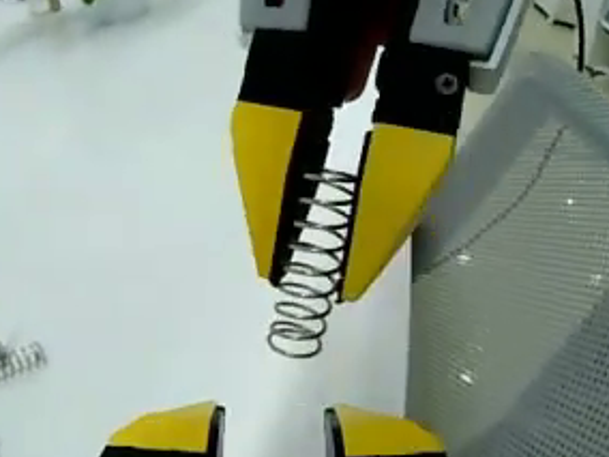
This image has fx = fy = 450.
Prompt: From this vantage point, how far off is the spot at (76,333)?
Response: Estimated at 259 mm.

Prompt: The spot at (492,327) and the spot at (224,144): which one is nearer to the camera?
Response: Closer: the spot at (492,327)

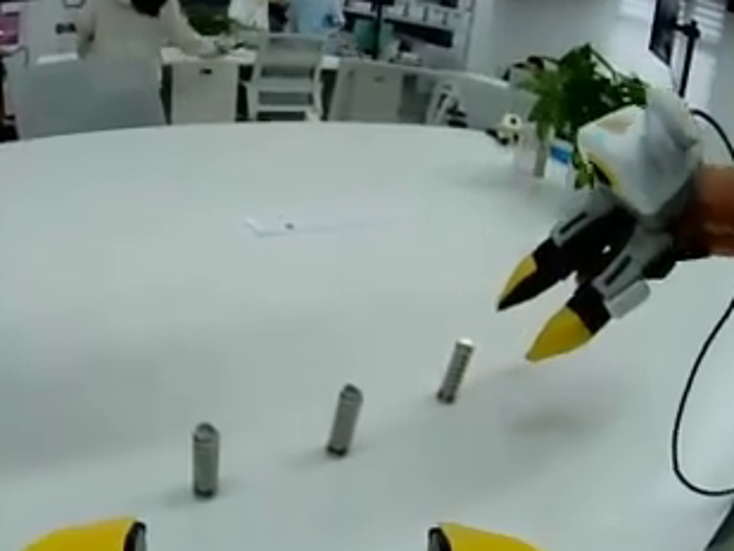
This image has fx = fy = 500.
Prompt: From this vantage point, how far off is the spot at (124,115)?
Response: Estimated at 1183 mm.

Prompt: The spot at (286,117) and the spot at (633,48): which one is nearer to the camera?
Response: Closer: the spot at (286,117)

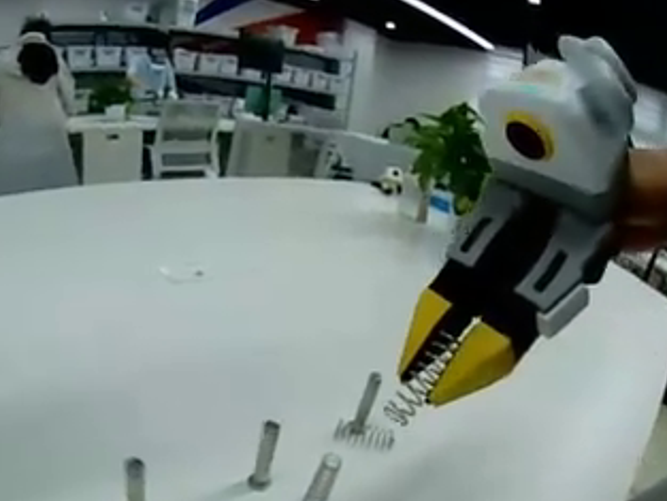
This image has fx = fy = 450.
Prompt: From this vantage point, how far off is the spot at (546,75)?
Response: Estimated at 196 mm.

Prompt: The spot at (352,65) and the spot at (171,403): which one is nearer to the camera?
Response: Closer: the spot at (171,403)

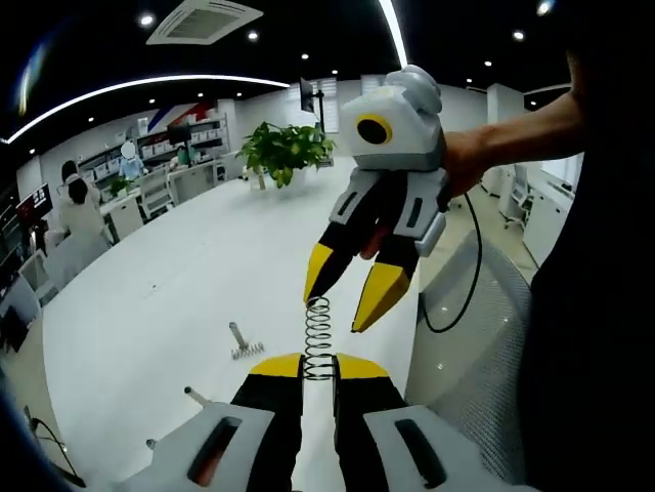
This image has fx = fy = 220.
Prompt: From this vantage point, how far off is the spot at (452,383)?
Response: Estimated at 210 mm.

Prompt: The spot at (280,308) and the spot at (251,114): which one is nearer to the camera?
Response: Closer: the spot at (280,308)

